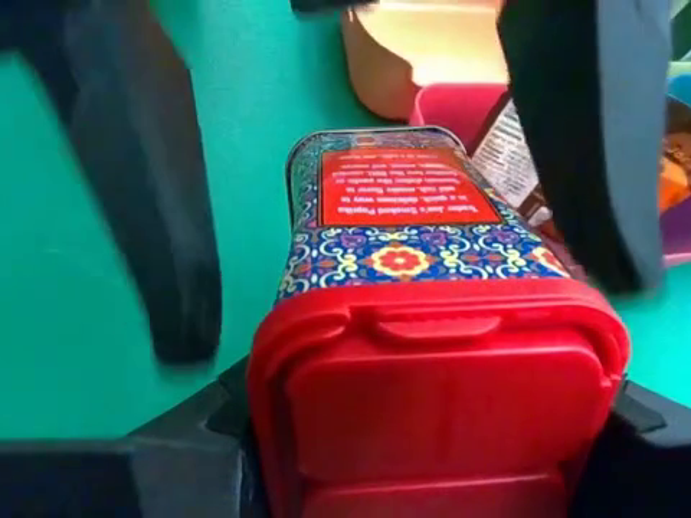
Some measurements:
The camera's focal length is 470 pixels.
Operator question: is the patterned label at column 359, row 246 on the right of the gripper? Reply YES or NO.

NO

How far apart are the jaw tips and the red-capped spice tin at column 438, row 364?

roughly 2.2 in

